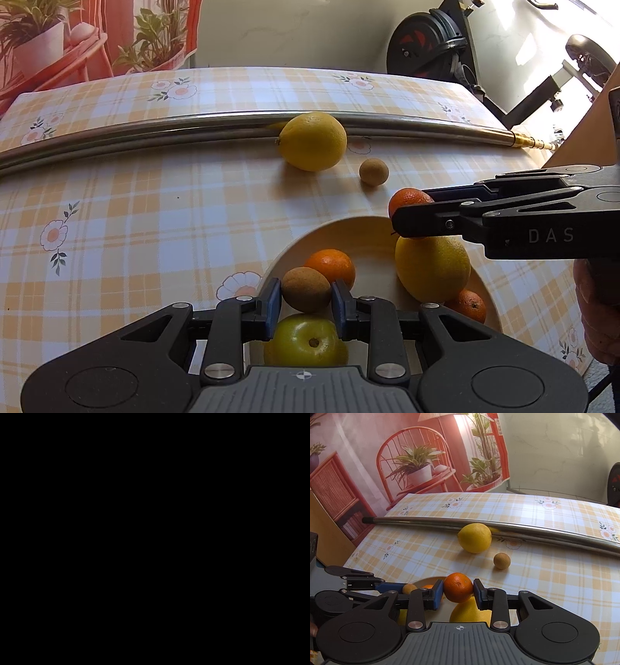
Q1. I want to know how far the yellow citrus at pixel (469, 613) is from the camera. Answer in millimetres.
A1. 156 mm.

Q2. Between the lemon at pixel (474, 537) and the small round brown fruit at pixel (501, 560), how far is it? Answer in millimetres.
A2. 60 mm.

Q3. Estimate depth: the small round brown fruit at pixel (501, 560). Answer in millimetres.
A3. 226 mm.

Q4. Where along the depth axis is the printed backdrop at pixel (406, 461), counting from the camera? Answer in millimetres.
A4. 611 mm.

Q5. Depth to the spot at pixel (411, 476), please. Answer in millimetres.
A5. 671 mm.

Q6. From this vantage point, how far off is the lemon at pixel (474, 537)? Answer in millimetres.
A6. 246 mm.

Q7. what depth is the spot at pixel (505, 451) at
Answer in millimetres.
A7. 882 mm.

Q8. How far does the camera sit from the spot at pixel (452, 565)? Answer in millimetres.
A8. 278 mm.

